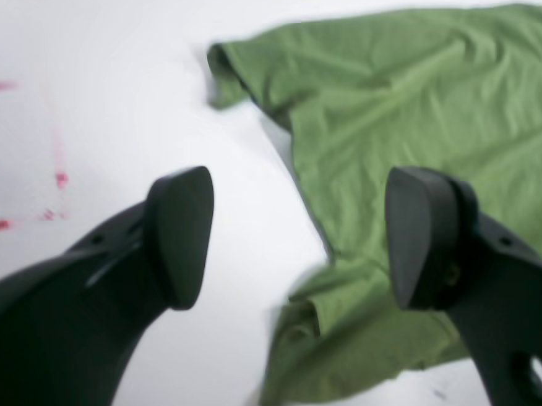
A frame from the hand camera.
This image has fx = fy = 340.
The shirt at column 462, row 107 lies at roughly 38 centimeters from the camera.
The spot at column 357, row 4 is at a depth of 43 centimeters.
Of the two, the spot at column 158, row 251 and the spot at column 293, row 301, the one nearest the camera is the spot at column 158, row 251.
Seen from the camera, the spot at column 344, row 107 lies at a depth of 37 centimeters.
